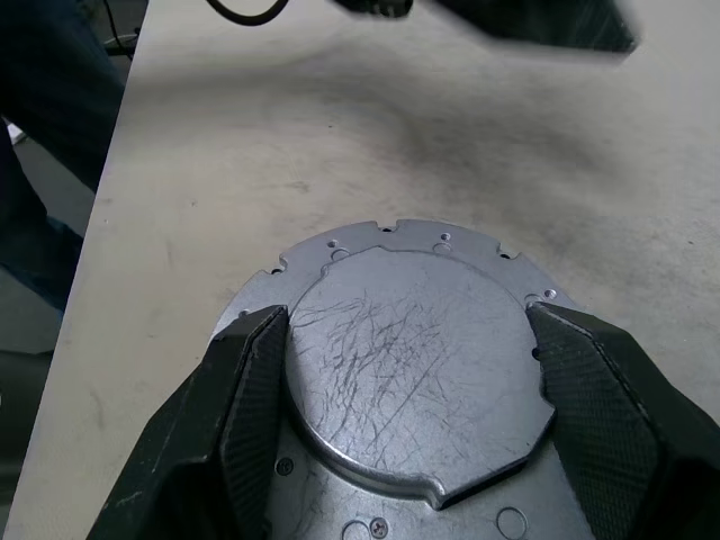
Estimate the depth separation of the surface at <365, 233> relative to the motor housing at pixel <419, 372>. (in inches) Return JSON.
Answer:
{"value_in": 1.1}
Estimate the depth separation of the surface at <403, 224> relative to the surface at <228, 432>. (in inches) Return JSON.
Answer:
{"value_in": 2.4}
Estimate the depth separation of the surface at <203, 272> relative to the surface at <480, 403>. (in inches) Return JSON.
Answer:
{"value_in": 3.0}
